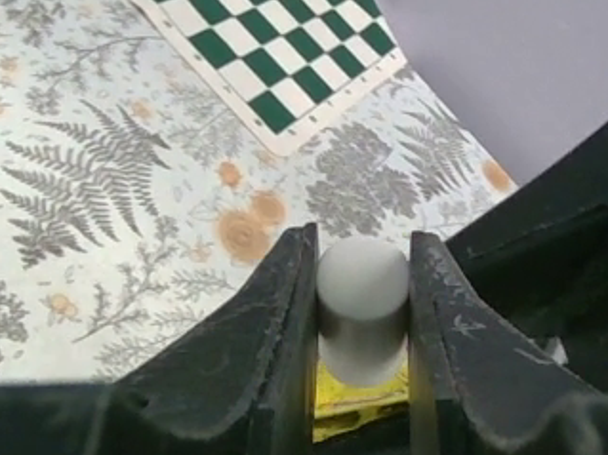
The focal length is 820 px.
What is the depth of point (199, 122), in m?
0.636
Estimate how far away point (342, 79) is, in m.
0.801
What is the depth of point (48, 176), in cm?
52.0
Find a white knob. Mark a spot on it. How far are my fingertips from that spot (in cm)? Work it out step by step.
Where the fingertips would meet: pixel (363, 249), depth: about 14.9 cm
White knob: pixel (345, 275), depth: about 11.5 cm
Ahead = object depth - fingertip depth = 11.5 - 14.9 = -3.4 cm
Right of the fingertips: about -0.2 cm
Down from the fingertips: about -0.1 cm
Distance = sqrt(ahead^2 + right^2 + down^2) = sqrt((-3.4)^2 + (-0.2)^2 + (-0.1)^2) = 3.4 cm
